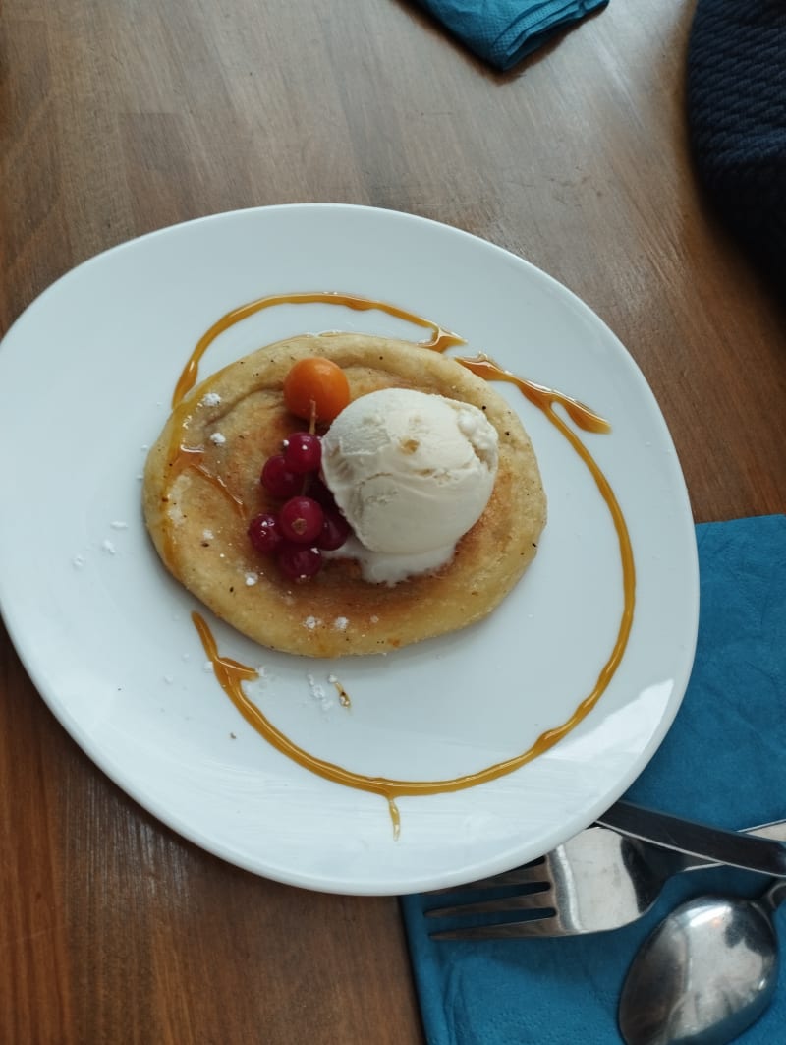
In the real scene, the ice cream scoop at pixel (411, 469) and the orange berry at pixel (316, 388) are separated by 47 millimeters, point to point.
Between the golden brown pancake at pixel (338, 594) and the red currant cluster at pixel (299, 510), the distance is 36 millimeters.
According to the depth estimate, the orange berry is 409 millimeters from the camera.
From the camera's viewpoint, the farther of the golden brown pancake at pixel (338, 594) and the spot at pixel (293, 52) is the spot at pixel (293, 52).
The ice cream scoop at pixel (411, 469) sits 390 millimeters from the camera.
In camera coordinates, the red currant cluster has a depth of 389 millimeters.
